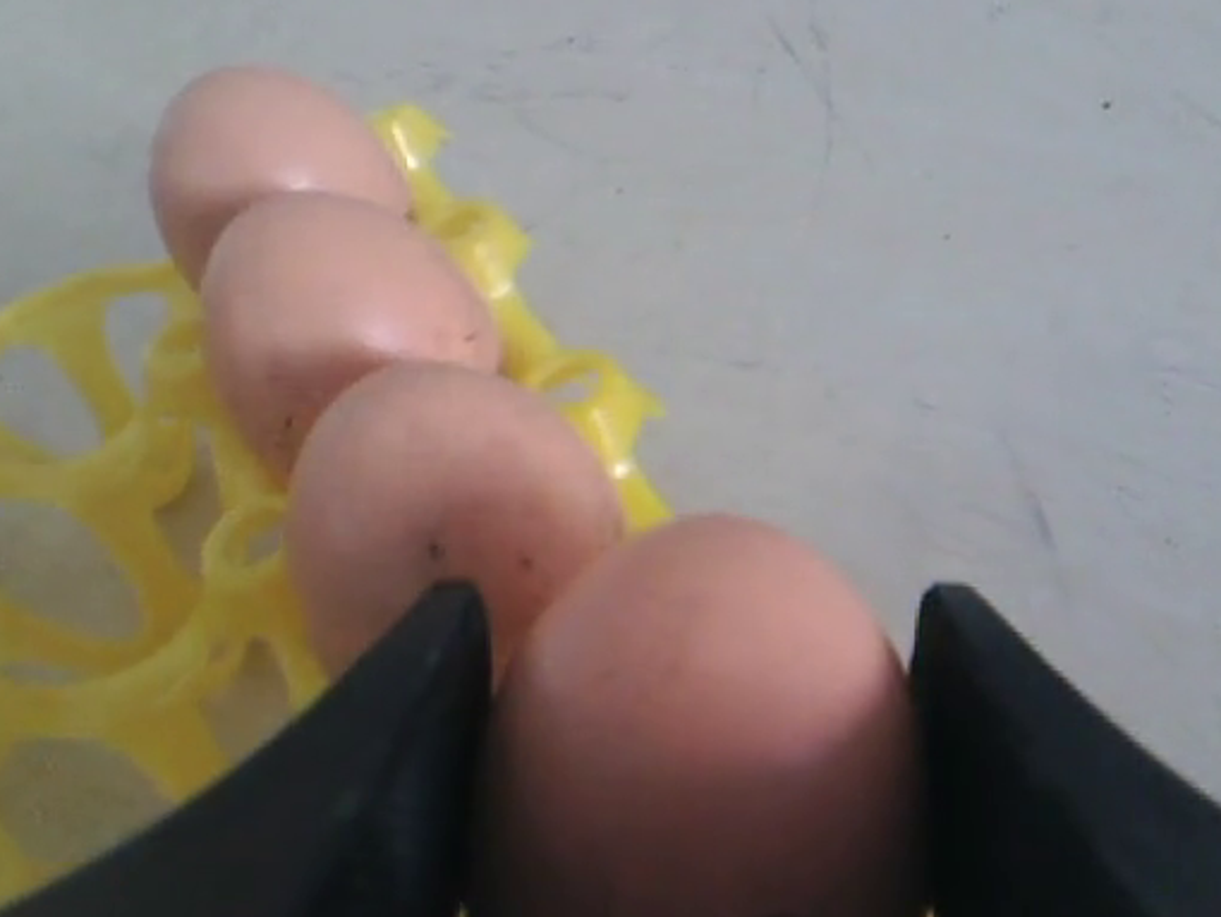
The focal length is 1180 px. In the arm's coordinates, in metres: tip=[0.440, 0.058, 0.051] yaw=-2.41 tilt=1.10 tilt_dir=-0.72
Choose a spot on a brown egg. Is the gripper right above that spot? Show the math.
Brown egg: pixel (700, 810)
Spot straight below the gripper: (704, 668)
Error right in the image ≈ 0.003 m
Error up in the image ≈ -0.023 m
Image right, in the arm's axes = (cos(yaw), sin(yaw)) = (cos(-2.41), sin(-2.41)) = (-0.744, -0.668)
Image up, in the arm's axes = (-sin(yaw), cos(yaw)) = (0.668, -0.744)
Move = error right · image right + error up · image up = 0.003 · (-0.744, -0.668) + (-0.023) · (0.668, -0.744) = (-0.018, 0.015) m
Goal = tip + move = (0.440, 0.058) + (-0.018, 0.015) = (0.422, 0.073) m
Length of the move = √((-0.018)² + 0.015²) = 0.023 m
Lined up (within 0.02 m)? 0.023 ≥ 0.02, so no
